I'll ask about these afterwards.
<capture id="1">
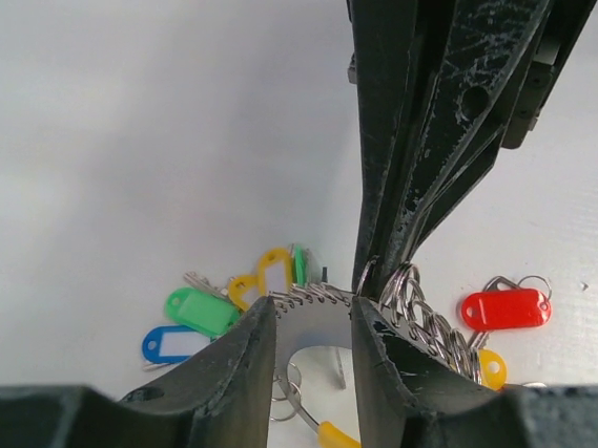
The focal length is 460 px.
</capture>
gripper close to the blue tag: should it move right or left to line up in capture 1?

Left.

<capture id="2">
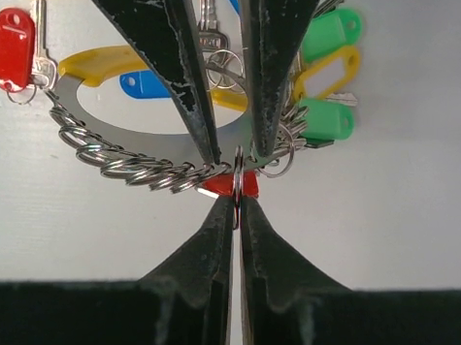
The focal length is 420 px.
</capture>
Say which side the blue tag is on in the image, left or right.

Left.

